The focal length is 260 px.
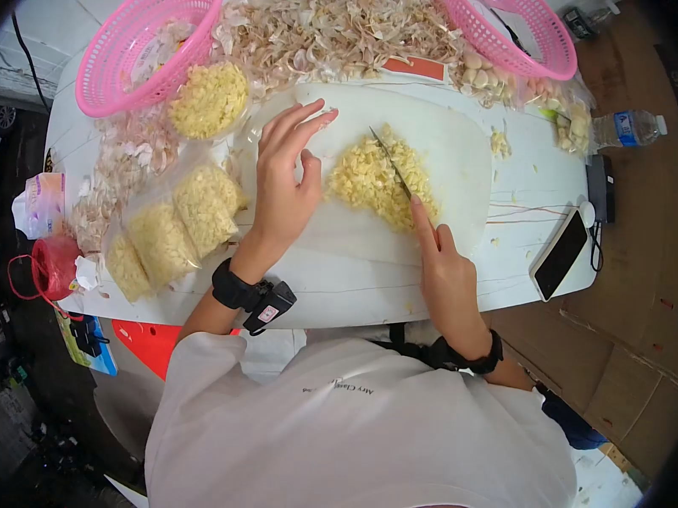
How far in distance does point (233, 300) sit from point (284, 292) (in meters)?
0.06

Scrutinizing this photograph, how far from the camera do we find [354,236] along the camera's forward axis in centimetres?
30.5

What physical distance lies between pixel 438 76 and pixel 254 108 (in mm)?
244

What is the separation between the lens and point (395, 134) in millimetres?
282

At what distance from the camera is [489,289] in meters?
0.34

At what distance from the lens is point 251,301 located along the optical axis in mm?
282

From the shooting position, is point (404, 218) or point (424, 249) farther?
point (404, 218)

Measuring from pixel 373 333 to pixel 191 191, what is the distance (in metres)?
0.32

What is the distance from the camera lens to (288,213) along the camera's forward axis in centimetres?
23.3

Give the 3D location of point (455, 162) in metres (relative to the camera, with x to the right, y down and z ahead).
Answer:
(0.152, -0.118, 0.299)

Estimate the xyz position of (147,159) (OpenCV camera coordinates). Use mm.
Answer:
(-256, -129, 262)

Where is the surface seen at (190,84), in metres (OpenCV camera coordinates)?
(-0.165, -0.194, 0.212)

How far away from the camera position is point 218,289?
0.822 ft

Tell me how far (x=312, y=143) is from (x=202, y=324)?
0.827 ft

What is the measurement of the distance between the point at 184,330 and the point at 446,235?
13.12 inches

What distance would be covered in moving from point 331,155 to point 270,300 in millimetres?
181

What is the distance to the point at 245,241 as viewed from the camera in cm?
26.2

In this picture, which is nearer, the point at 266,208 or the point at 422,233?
the point at 266,208

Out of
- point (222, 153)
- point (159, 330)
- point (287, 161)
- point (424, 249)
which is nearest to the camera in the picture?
point (287, 161)

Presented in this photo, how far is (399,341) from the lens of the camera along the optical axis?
1.195ft

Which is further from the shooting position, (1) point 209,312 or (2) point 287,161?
(1) point 209,312

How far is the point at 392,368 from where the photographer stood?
260 mm

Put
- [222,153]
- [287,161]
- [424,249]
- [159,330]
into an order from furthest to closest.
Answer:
[159,330]
[222,153]
[424,249]
[287,161]
